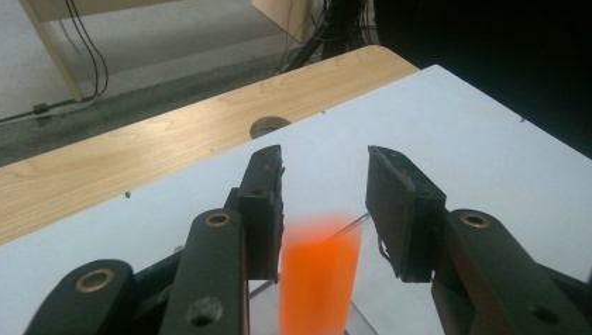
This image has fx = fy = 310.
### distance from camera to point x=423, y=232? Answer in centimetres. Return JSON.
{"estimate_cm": 7.5}

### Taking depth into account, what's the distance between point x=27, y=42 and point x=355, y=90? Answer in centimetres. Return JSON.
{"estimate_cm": 193.3}

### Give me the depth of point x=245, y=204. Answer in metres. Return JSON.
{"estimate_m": 0.077}

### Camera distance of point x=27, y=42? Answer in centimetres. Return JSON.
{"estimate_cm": 154.1}

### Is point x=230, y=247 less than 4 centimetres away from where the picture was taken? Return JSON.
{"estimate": false}

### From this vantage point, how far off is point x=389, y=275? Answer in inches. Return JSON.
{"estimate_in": 8.6}

